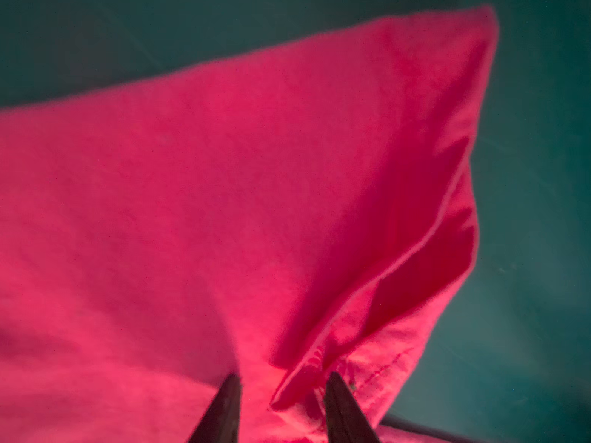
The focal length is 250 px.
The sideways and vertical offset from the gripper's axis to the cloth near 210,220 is 2.1cm left and 5.7cm up.
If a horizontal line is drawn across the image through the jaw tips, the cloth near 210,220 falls above it.
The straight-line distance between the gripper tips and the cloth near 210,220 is 6.1cm.
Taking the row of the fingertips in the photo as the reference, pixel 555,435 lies below it.
